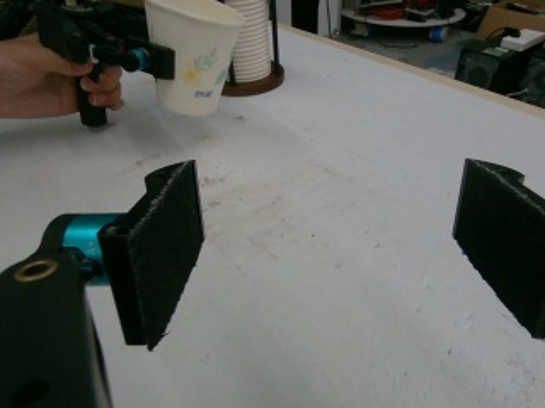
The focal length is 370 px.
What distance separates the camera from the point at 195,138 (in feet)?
1.222

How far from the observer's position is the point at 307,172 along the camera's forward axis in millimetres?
317

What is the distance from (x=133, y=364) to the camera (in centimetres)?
19.5

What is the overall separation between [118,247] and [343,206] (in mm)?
224

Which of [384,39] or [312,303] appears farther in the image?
[384,39]

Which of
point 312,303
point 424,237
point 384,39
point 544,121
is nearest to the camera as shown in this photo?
point 312,303

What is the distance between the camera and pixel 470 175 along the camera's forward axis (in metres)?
0.100

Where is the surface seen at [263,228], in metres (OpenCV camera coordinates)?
(-0.006, 0.018, 0.267)

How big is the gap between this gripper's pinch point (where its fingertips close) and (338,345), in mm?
109

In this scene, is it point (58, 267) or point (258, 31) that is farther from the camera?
point (258, 31)

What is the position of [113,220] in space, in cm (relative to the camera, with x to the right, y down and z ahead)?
(-3.5, 0.4, 8.6)

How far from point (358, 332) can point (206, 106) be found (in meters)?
0.221

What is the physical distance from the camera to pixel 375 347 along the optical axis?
19.2 cm

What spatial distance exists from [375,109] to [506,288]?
0.347m

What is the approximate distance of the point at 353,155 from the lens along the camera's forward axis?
333mm

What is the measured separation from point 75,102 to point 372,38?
2880 mm

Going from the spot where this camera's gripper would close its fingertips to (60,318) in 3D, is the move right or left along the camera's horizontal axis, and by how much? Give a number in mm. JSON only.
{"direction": "left", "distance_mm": 50}

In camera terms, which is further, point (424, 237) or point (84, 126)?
point (84, 126)

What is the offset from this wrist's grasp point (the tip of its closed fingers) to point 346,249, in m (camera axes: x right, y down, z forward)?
(0.033, 0.024, 0.135)

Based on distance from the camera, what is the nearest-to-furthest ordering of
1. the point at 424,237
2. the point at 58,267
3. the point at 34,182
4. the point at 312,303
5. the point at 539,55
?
the point at 58,267
the point at 312,303
the point at 424,237
the point at 34,182
the point at 539,55

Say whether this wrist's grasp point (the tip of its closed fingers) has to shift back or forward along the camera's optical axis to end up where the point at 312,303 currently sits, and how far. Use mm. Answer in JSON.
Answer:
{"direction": "forward", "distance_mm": 104}

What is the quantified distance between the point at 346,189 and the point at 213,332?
153 mm

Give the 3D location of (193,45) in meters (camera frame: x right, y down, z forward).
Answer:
(-0.059, -0.120, 0.283)

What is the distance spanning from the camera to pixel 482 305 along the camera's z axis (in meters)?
0.206

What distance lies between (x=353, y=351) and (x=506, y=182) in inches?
5.30

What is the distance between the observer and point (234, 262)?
0.244 metres

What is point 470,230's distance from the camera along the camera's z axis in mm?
101
